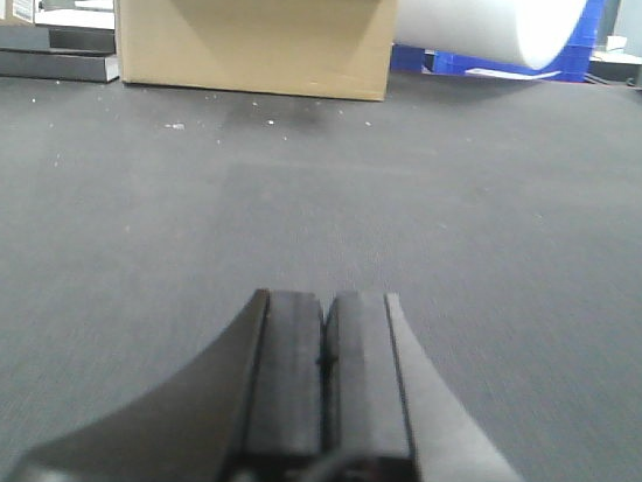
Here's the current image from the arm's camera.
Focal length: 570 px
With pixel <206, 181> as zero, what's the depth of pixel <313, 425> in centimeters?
-48.9
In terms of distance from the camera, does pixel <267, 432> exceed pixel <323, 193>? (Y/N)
N
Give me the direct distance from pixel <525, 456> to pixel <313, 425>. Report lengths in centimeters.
23.1
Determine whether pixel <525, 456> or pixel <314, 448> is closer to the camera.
pixel <314, 448>
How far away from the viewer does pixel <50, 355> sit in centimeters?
31.2
